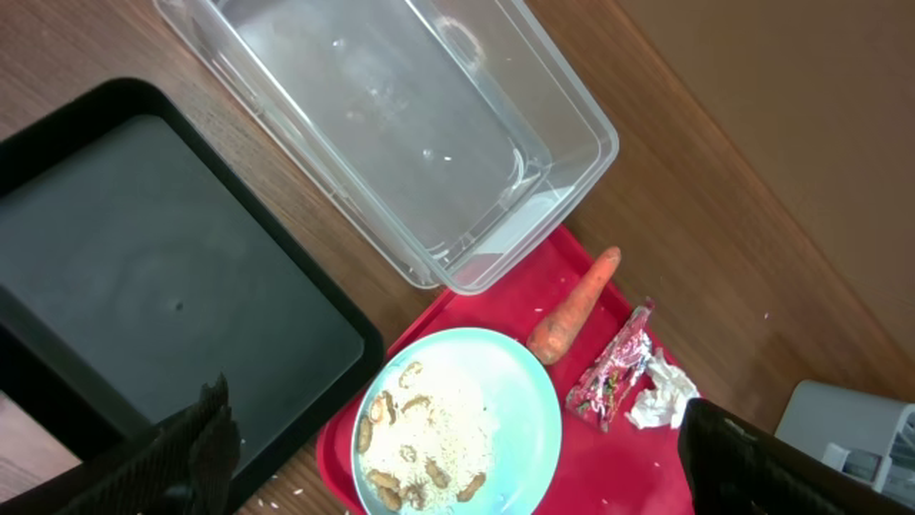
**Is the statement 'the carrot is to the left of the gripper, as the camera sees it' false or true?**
false

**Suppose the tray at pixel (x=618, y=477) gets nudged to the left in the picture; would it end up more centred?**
yes

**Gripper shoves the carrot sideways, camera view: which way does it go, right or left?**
right

